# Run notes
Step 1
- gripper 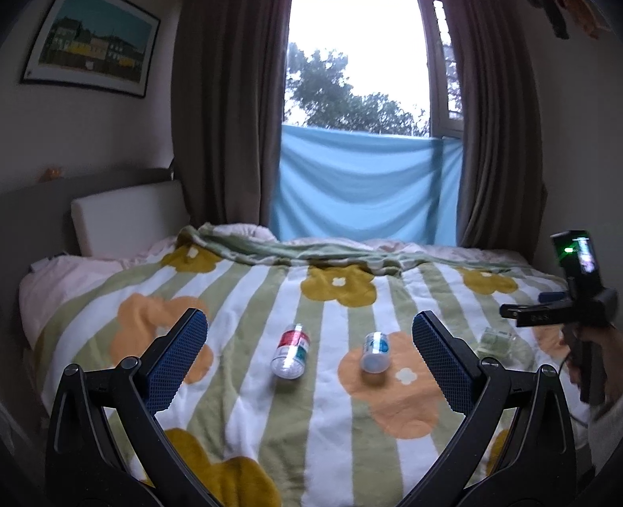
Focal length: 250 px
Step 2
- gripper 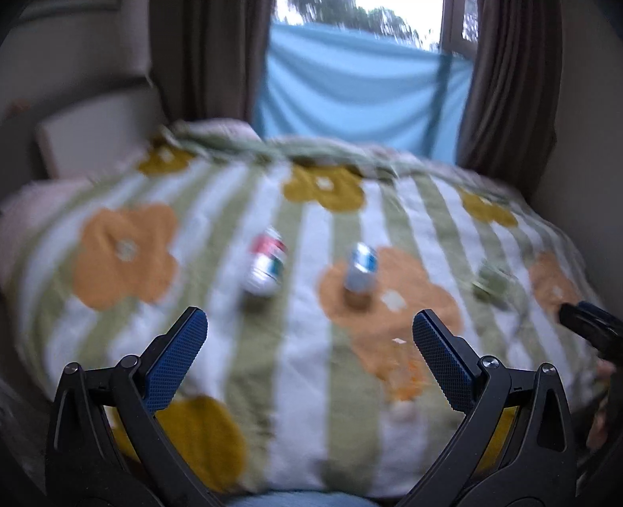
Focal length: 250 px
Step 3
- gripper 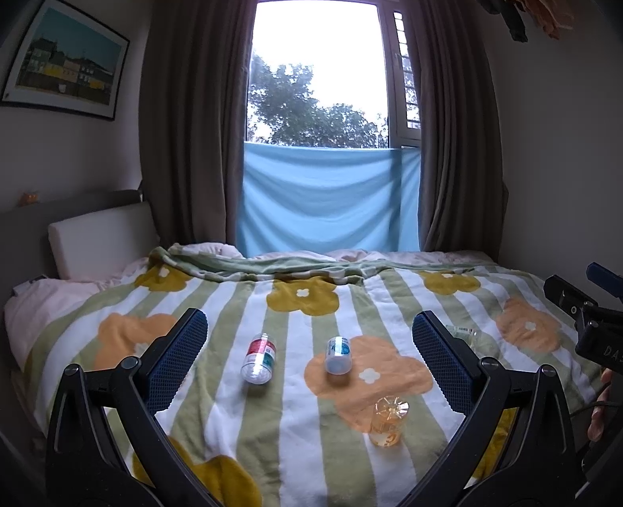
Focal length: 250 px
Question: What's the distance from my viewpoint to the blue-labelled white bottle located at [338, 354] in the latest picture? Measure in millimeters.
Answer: 488 millimetres

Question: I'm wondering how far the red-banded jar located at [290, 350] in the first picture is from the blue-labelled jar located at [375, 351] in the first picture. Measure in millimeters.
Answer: 164 millimetres

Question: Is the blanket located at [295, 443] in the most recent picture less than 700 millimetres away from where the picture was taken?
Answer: Yes

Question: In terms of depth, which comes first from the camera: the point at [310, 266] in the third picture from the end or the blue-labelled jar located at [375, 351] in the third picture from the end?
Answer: The blue-labelled jar located at [375, 351] in the third picture from the end

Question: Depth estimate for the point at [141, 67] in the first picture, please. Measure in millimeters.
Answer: 680 millimetres

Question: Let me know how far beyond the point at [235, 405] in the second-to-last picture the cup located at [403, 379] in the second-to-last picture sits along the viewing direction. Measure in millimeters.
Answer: 51 millimetres

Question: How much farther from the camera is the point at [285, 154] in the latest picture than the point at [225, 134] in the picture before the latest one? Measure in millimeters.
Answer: 526 millimetres

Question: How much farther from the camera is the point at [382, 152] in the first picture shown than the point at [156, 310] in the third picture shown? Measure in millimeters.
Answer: 614 millimetres

